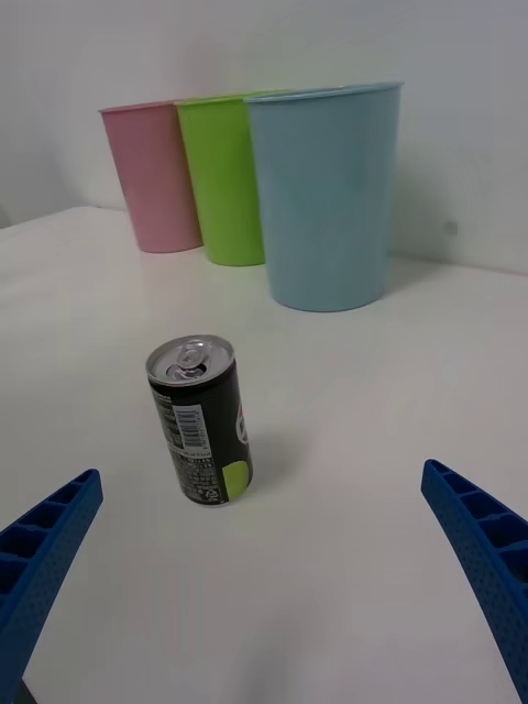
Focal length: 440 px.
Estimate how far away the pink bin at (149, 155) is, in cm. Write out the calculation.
Actual size ≈ 22.2 cm
Edge pixels: (137, 105), (167, 251)
Apparent size = √((167 - 137)² + (251 - 105)²) = 149 px
Depth = focal length · actual size / apparent size = 440 · 22.2 / 149 = 65.6 cm
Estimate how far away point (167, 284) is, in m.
0.628
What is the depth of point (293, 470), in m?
0.307
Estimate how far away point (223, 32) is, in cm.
64.6
